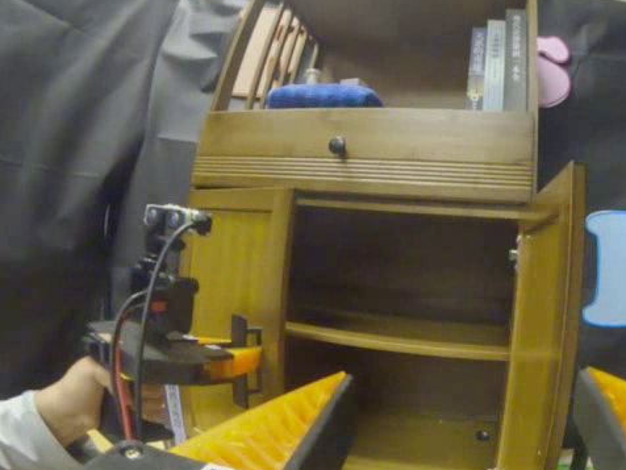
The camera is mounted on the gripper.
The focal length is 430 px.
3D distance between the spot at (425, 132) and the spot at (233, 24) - 901 mm
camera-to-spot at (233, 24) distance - 1145 mm
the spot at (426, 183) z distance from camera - 571 mm
